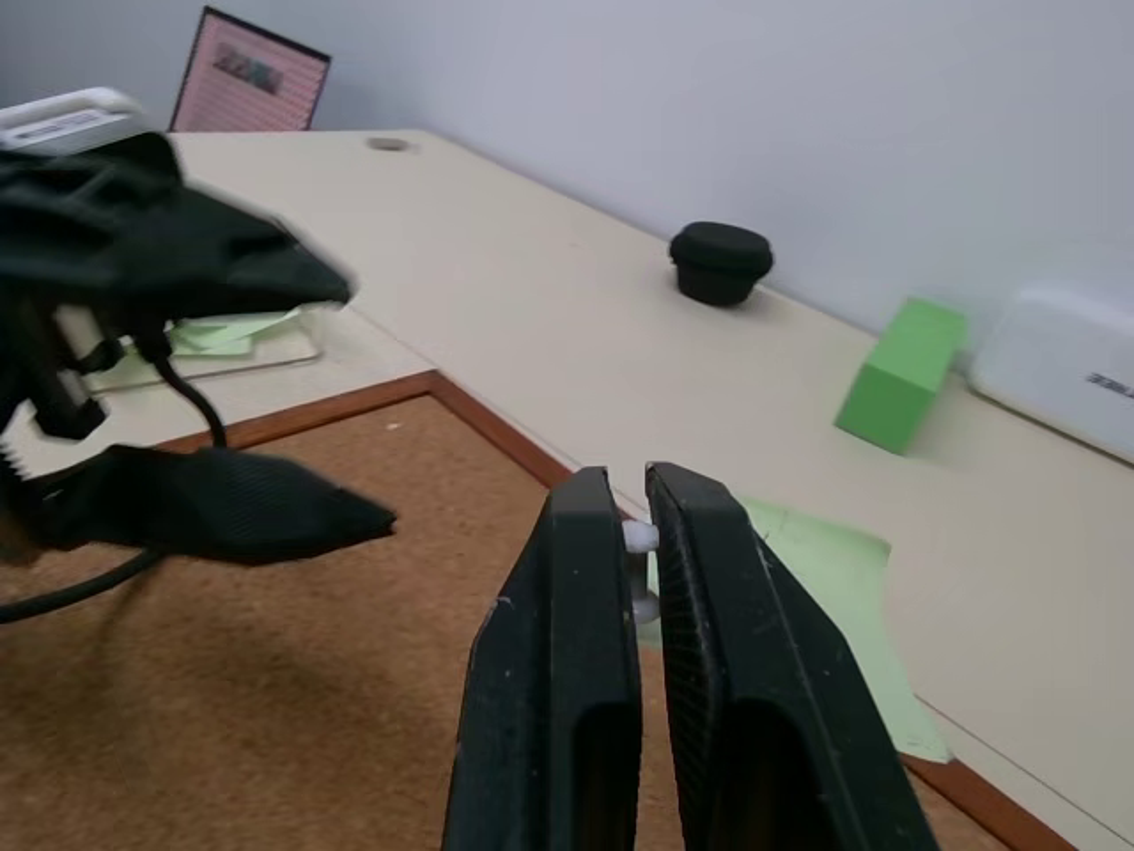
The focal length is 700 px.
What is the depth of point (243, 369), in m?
0.37
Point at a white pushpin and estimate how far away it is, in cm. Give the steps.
Pixel: (644, 536)
Edges: (639, 522), (651, 620)
Apparent size = sqrt((651 - 639)^2 + (620 - 522)^2) = 99 px
True size: about 1.3 cm
Depth = focal length * true size / apparent size = 700 * 1.3 / 99 = 9.2 cm
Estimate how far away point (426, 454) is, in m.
0.33
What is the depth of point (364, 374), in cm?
39.4
